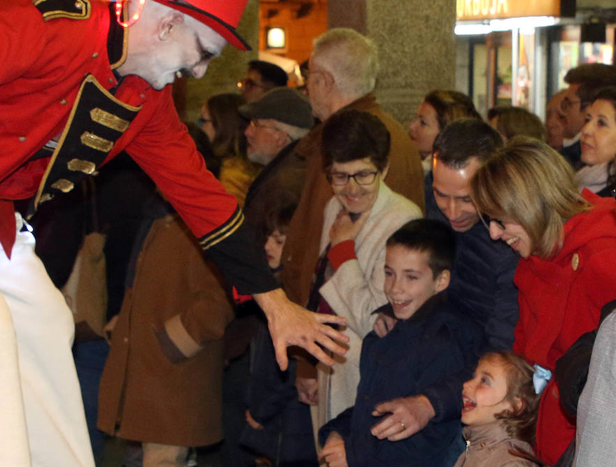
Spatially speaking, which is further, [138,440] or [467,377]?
[138,440]

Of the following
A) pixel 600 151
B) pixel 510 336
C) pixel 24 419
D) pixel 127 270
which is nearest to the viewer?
pixel 24 419

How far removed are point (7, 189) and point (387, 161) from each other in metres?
1.56

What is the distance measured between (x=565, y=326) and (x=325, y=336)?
2.27ft

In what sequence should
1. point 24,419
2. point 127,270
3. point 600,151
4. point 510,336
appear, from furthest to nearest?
point 127,270 > point 600,151 > point 510,336 > point 24,419

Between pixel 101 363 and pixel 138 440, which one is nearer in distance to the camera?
pixel 138 440

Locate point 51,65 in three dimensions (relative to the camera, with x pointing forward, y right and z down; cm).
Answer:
(318, -67, -44)

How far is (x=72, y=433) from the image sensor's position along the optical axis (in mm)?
3455

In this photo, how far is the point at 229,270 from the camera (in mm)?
3857

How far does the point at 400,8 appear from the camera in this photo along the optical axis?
279 inches

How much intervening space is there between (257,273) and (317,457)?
115 cm

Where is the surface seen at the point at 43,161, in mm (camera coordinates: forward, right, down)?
(3478, -760, -208)

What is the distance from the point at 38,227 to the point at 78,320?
530 mm

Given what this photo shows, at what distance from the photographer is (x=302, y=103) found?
18.9 feet

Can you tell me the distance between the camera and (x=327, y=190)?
4783 mm

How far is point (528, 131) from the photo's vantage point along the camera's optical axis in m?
6.25

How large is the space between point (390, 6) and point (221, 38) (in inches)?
154

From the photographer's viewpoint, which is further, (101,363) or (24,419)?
(101,363)

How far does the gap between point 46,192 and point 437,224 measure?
1.33 meters

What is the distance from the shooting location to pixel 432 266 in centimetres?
397

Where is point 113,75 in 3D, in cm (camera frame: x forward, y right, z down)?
(333, -54, -44)

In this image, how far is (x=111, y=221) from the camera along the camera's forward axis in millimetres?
6009

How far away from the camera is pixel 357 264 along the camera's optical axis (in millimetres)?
4295
